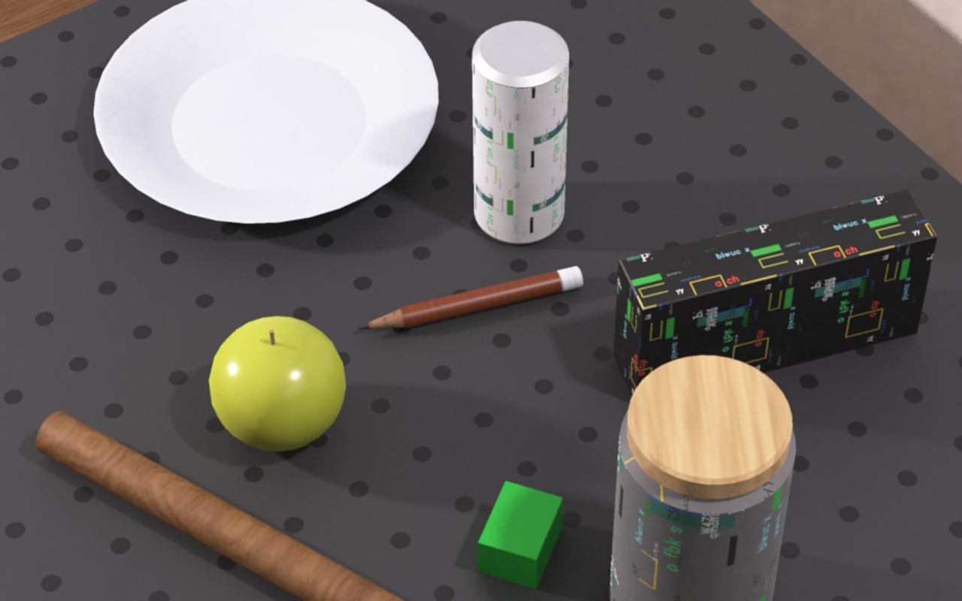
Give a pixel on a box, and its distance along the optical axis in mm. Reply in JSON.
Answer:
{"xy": [778, 289], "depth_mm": 1232}

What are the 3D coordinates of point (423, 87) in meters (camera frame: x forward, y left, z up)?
(1.407, 0.035, 0.130)

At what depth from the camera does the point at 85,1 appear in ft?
9.051

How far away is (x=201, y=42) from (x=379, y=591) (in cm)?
43.9

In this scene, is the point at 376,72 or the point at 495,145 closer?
the point at 495,145

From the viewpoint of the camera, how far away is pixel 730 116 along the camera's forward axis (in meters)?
1.418

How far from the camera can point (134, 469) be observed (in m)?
1.212

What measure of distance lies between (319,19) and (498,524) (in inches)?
16.32

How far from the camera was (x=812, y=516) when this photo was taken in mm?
1220

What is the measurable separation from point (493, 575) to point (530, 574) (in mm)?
23

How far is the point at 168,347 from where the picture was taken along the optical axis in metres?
1.300

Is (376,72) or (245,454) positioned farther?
(376,72)

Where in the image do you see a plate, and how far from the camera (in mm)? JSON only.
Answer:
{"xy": [265, 106], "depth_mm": 1421}

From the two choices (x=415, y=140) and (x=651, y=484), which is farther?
(x=415, y=140)

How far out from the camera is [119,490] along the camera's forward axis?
1215 mm

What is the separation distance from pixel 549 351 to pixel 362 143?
194 mm

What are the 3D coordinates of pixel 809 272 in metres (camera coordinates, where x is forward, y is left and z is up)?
(1.229, -0.175, 0.015)

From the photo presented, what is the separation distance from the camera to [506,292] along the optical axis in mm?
1310

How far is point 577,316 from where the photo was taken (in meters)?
1.313
